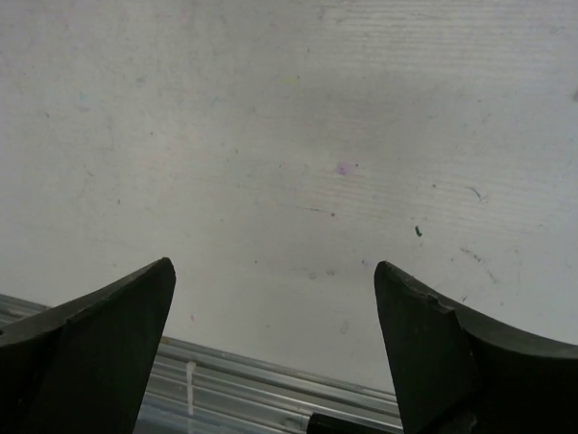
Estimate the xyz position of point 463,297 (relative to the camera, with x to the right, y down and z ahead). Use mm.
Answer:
(129, 59, 276)

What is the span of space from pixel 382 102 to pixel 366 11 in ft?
0.179

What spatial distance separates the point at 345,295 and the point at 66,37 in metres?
0.290

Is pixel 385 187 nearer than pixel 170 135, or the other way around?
pixel 385 187

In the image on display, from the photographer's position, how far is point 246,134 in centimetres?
27.5

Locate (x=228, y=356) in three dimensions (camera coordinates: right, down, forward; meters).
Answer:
(-0.058, 0.134, 0.357)

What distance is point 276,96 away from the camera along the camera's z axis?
0.260 meters

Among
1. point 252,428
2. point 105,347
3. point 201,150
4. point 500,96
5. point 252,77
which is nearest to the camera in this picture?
point 105,347

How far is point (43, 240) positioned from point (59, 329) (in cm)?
34.2

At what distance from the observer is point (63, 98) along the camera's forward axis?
0.302 metres

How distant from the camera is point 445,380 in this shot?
0.085 m

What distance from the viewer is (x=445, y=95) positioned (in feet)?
0.769

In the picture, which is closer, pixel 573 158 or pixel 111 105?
pixel 573 158

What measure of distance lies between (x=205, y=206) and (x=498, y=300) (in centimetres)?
23.2

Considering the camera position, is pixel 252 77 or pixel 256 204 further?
pixel 256 204

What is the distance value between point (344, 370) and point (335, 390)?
0.029 metres

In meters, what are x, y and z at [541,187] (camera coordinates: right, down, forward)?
(0.161, -0.019, 0.238)

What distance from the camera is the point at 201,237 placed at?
12.43 inches

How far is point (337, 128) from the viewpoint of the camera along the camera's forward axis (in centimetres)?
25.7

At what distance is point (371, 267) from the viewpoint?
286 mm

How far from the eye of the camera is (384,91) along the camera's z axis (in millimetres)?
242

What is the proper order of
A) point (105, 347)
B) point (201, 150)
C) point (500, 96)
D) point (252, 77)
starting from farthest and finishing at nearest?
point (201, 150)
point (252, 77)
point (500, 96)
point (105, 347)

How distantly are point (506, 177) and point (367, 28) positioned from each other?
129mm
